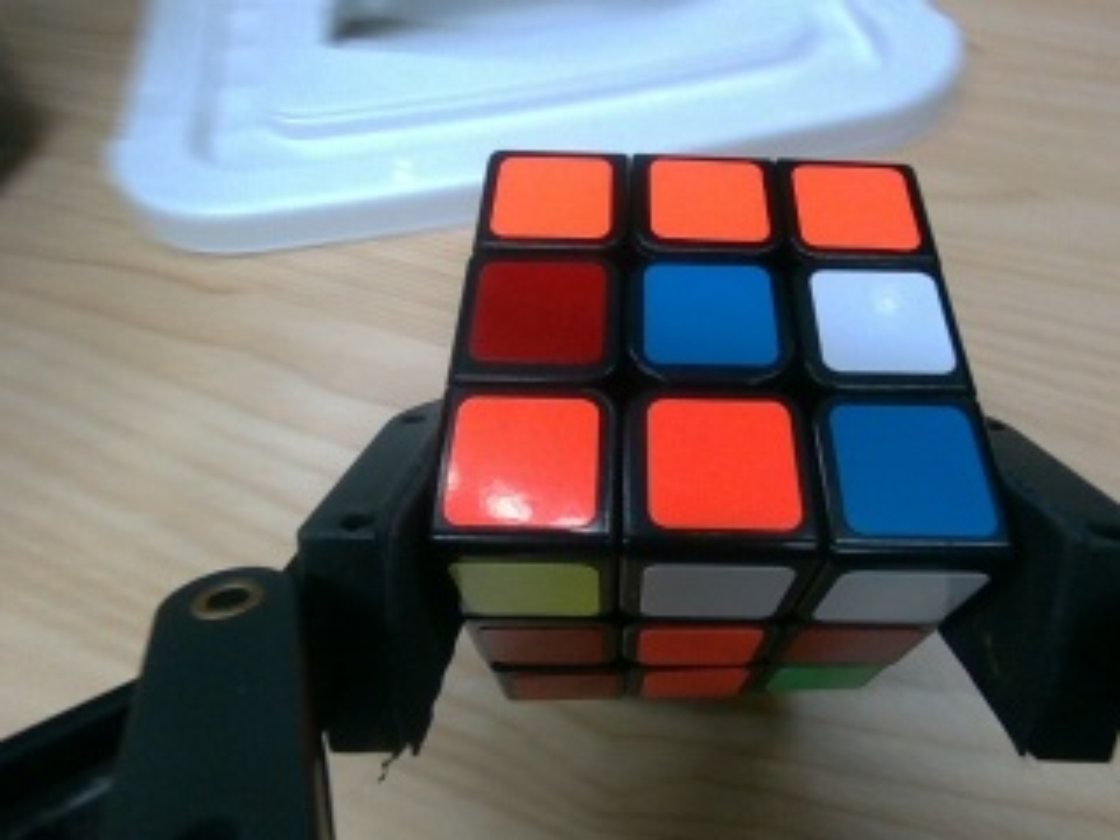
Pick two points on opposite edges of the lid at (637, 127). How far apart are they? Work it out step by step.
True size ≈ 22.4 cm
Opposite edges: (120, 127), (925, 127)
Apparent size = 925 - 120 = 805 px
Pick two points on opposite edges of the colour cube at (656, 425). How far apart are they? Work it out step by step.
True size ≈ 5.3 cm
Opposite edges: (446, 425), (981, 425)
Apparent size = 981 - 446 = 535 px
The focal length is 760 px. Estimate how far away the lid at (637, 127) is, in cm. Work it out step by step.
Depth = focal length * true size / apparent size = 760 * 22.4 / 805 = 21.1 cm
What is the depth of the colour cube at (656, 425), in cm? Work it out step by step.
Depth = focal length * true size / apparent size = 760 * 5.3 / 535 = 7.5 cm
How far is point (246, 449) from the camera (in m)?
0.165
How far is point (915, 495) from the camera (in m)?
0.072
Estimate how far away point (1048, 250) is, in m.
0.189
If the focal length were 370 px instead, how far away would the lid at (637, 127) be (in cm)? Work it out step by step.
Depth = focal length * true size / apparent size = 370 * 22.4 / 805 = 10.3 cm
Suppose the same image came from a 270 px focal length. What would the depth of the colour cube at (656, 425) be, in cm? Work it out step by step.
Depth = focal length * true size / apparent size = 270 * 5.3 / 535 = 2.7 cm
